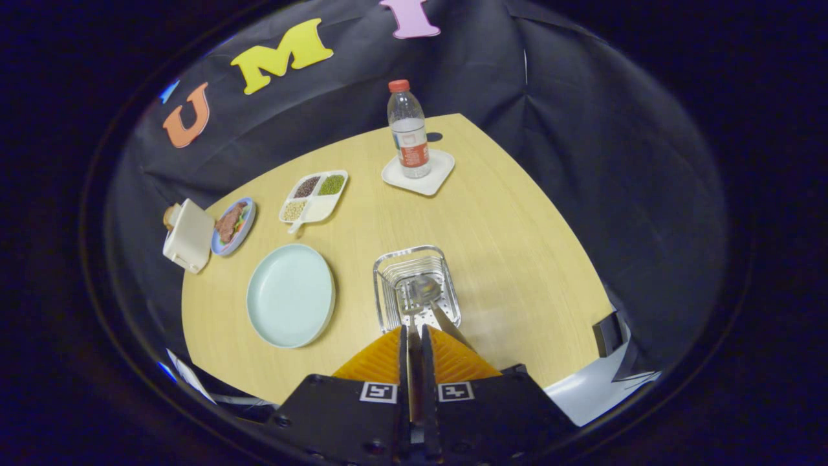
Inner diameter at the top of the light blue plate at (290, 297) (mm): 191
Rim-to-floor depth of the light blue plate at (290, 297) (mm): 24
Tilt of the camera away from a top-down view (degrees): 33
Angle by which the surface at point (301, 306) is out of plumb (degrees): 89
